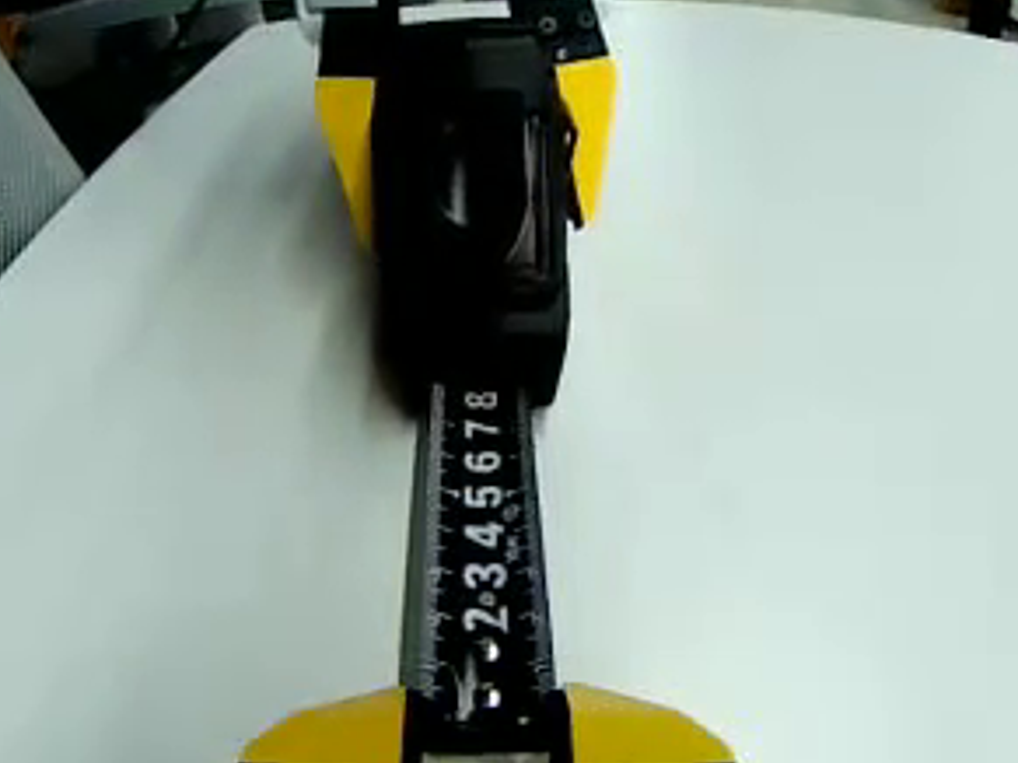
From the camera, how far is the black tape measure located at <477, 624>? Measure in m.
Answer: Roughly 0.130 m
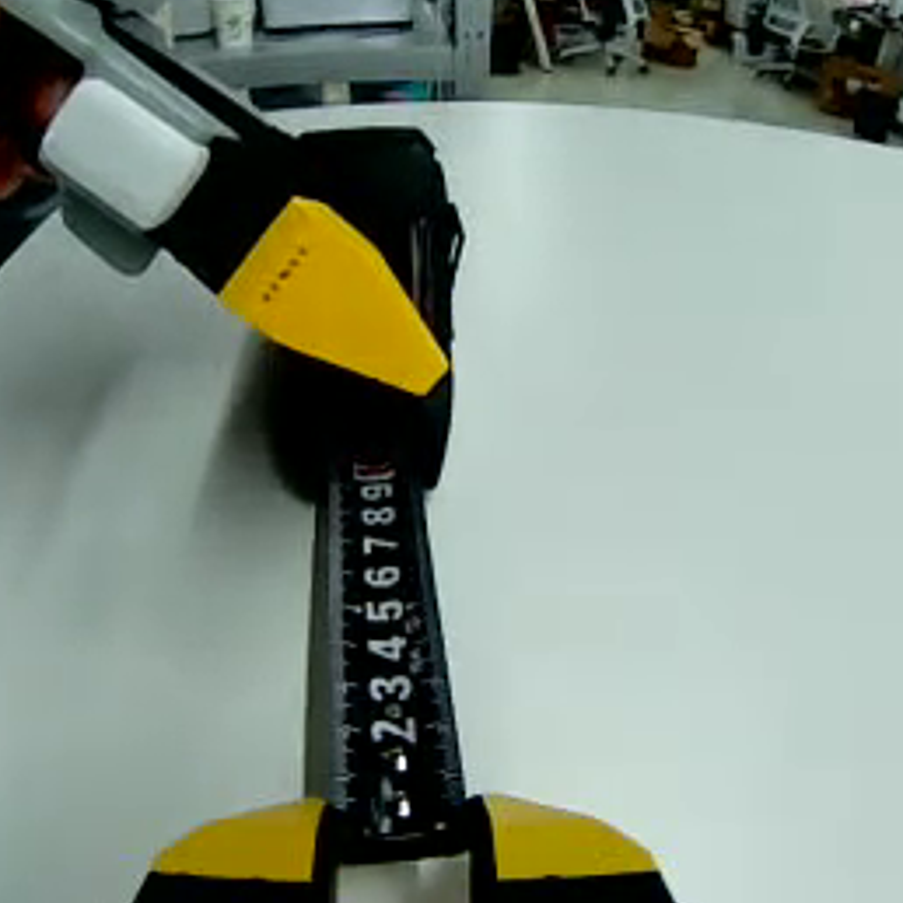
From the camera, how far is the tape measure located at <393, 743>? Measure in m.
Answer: Roughly 0.125 m
